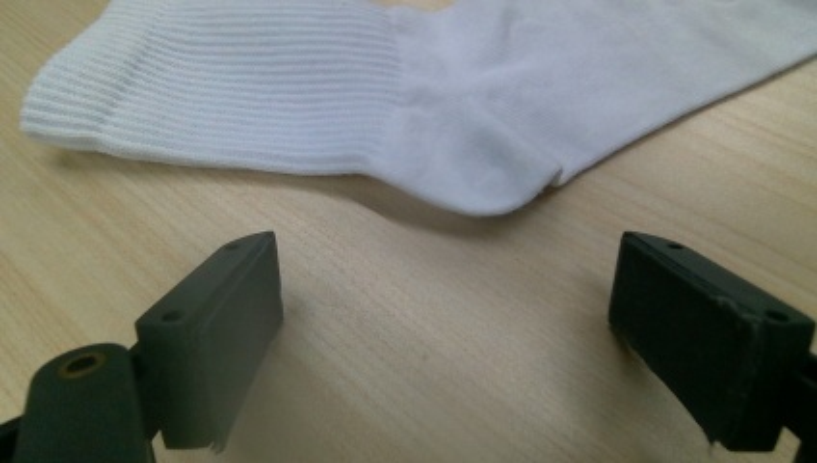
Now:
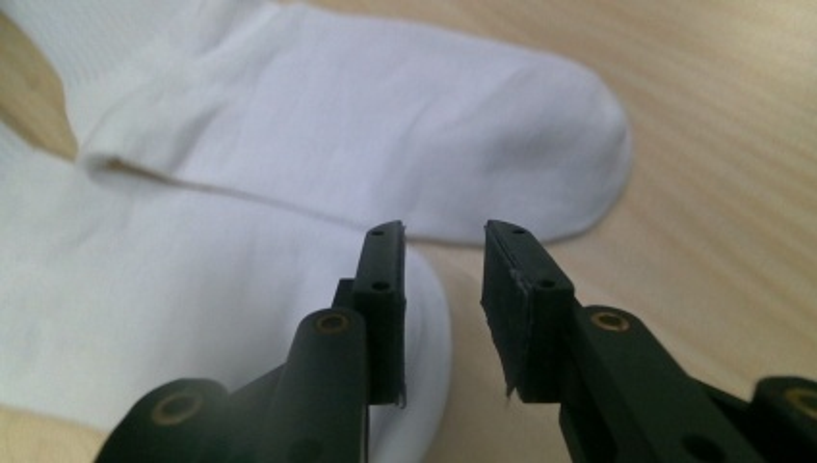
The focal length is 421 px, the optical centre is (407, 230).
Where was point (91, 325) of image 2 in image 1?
out of view
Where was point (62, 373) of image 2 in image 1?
out of view
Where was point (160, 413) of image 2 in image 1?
on the gripper
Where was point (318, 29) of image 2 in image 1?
out of view
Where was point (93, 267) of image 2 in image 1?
out of view
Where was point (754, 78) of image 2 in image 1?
out of view
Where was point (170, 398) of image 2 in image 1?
on the gripper
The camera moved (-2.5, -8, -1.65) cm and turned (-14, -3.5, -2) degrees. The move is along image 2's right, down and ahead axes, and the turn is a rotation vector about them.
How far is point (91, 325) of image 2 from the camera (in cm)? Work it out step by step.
Same point in image 1: out of view, so can't triangulate
Depth by eye ≈ 13.9 cm
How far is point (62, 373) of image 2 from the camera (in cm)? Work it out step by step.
Same point in image 1: out of view, so can't triangulate
Depth by eye ≈ 13.6 cm
